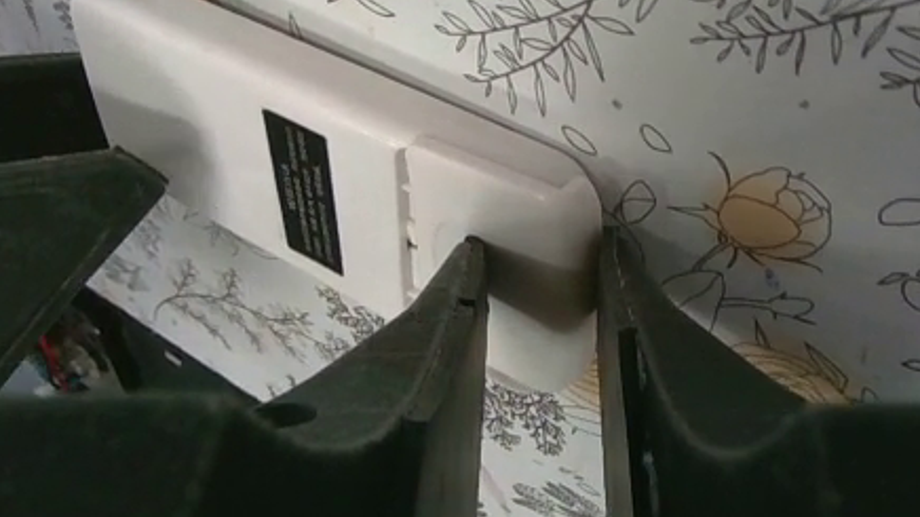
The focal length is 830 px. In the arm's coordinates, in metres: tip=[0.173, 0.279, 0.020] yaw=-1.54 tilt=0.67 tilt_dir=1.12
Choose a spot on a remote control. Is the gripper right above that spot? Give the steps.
Remote control: at (332, 131)
Spot straight below the gripper: (545, 257)
Offset right in the image ≈ -0.043 m
Offset up in the image ≈ 0.016 m
Image right, in the arm's axes = (cos(yaw), sin(yaw)) = (cos(-1.54), sin(-1.54)) = (0.031, -1.000)
Image up, in the arm's axes = (-sin(yaw), cos(yaw)) = (1.000, 0.031)
Move = offset right * image right + offset up * image up = -0.043 * (0.031, -1.000) + 0.016 * (1.000, 0.031) = (0.015, 0.043) m
Target = tip + move = (0.173, 0.279) + (0.015, 0.043) = (0.188, 0.322) m
Length of the move = sqrt(0.015^2 + 0.043^2) = 0.046 m
Lined up (within 0.02 m)? 0.046 >= 0.02, so no
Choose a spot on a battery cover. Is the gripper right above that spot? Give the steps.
Battery cover: at (480, 190)
Spot straight below the gripper: (545, 257)
Offset right in the image ≈ -0.011 m
Offset up in the image ≈ 0.013 m
Image right, in the arm's axes = (cos(yaw), sin(yaw)) = (cos(-1.54), sin(-1.54)) = (0.031, -1.000)
Image up, in the arm's axes = (-sin(yaw), cos(yaw)) = (1.000, 0.031)
Move = offset right * image right + offset up * image up = -0.011 * (0.031, -1.000) + 0.013 * (1.000, 0.031) = (0.013, 0.011) m
Target = tip + move = (0.173, 0.279) + (0.013, 0.011) = (0.186, 0.290) m
Length of the move = sqrt(0.013^2 + 0.011^2) = 0.017 m
Lined up (within 0.02 m)? 0.017 < 0.02, so yes
